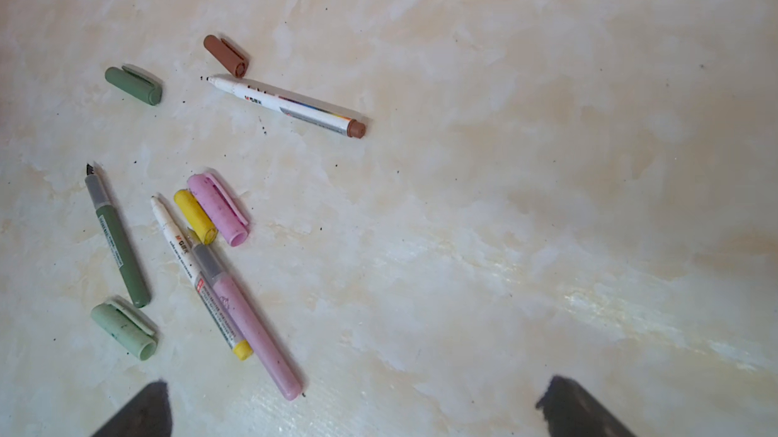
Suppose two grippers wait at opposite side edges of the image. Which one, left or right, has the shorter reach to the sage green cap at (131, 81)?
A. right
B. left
B
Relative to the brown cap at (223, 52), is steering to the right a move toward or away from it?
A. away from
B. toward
A
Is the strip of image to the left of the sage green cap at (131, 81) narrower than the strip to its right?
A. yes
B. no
A
